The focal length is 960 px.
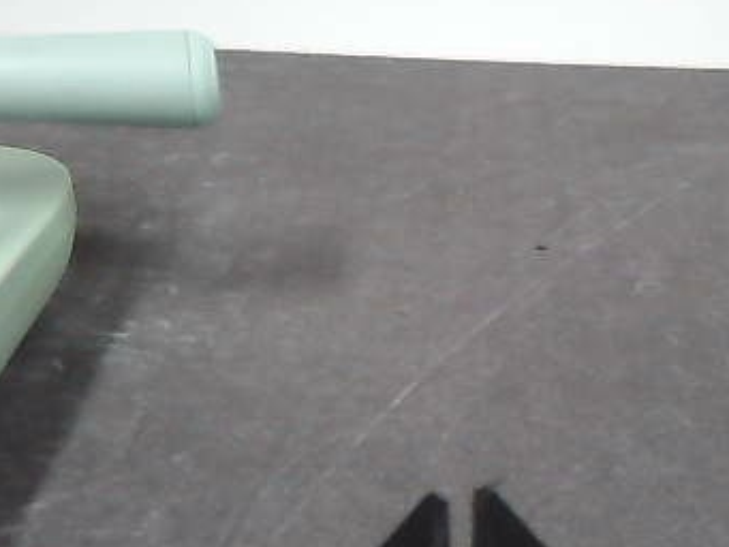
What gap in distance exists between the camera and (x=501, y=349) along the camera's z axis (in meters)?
0.38

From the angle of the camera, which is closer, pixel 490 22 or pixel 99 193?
pixel 99 193

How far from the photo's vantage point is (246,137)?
0.57 m

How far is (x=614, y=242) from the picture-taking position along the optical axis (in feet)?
1.51

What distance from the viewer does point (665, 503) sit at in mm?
303

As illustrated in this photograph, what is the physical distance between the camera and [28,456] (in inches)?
12.85

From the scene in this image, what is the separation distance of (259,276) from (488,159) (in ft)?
0.59

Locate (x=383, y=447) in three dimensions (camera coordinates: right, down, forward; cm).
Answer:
(0.7, 6.0, 32.9)

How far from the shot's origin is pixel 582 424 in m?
0.34

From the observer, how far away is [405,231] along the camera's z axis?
466mm

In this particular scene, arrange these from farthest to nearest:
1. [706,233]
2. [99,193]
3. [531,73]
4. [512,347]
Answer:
[531,73] > [99,193] > [706,233] > [512,347]

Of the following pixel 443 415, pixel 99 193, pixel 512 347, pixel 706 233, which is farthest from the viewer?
pixel 99 193

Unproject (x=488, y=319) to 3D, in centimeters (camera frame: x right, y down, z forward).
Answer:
(5.2, 1.9, 39.9)

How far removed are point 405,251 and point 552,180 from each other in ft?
0.38

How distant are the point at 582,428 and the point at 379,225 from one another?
0.17 m

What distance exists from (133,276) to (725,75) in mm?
468

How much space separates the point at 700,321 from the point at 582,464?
11.2cm

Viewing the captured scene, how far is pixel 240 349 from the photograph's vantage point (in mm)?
380

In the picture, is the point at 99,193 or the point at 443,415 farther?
the point at 99,193

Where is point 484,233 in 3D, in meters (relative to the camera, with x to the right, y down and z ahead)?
(0.058, -0.019, 0.467)

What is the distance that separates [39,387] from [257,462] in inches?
3.58

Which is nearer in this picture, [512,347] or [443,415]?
[443,415]

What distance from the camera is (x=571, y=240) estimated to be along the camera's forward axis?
461 millimetres
